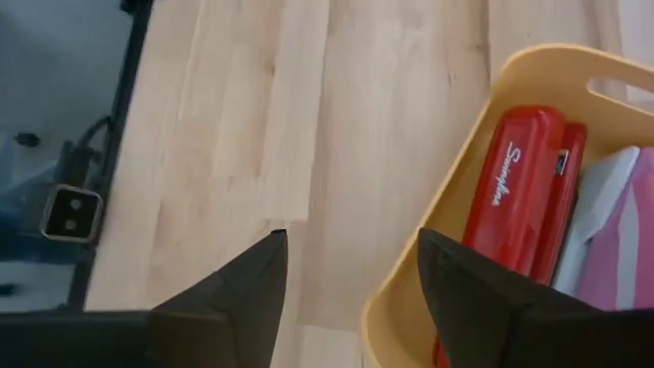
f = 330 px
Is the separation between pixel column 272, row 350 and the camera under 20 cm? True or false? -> True
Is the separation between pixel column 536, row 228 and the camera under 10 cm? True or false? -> False
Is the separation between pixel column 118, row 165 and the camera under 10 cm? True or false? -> False
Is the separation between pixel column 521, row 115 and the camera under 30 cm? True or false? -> True
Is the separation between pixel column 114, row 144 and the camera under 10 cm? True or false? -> False
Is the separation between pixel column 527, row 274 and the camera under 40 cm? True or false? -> True
